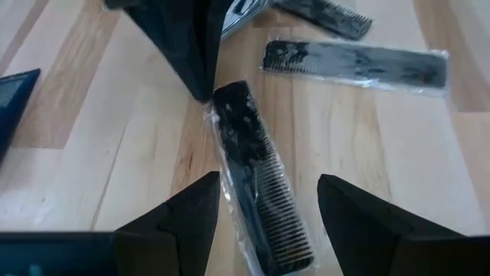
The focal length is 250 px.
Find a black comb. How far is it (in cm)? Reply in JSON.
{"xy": [279, 240], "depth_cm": 13.6}
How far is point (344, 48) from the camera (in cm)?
18.9
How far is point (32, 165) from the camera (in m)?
0.18
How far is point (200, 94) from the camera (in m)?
0.18
